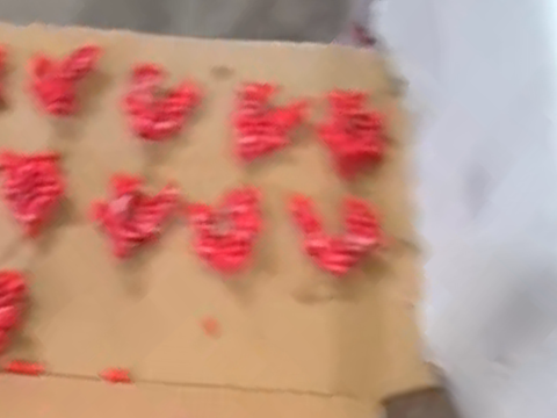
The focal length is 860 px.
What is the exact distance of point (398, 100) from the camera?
2.201 feet

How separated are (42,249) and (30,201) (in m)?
0.035

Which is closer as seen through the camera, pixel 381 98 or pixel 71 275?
pixel 71 275

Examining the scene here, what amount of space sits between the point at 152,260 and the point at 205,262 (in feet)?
0.124

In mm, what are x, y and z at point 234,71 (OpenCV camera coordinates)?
(-34, -107, 667)

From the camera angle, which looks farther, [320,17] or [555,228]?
[320,17]

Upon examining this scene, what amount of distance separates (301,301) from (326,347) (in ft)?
0.120

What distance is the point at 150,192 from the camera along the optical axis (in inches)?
24.35

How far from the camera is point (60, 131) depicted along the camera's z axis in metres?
0.643

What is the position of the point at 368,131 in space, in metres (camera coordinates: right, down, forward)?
(0.068, -0.059, 0.657)

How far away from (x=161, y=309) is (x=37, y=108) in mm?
184

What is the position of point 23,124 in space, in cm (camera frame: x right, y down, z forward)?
(-19.2, -6.3, 63.7)

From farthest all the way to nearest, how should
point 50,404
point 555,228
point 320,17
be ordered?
1. point 320,17
2. point 50,404
3. point 555,228

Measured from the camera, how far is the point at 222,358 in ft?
1.939

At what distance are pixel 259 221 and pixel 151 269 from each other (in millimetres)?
83

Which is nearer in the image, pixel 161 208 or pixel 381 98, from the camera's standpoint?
pixel 161 208

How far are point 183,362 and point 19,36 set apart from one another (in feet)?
0.923

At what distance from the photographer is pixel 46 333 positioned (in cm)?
57.5

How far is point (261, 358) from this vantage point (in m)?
0.595

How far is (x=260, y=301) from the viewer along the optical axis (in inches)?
23.57

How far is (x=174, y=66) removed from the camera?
66.3 cm

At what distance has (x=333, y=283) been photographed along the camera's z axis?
603 millimetres

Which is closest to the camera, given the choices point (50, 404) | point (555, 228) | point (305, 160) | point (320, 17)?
point (555, 228)
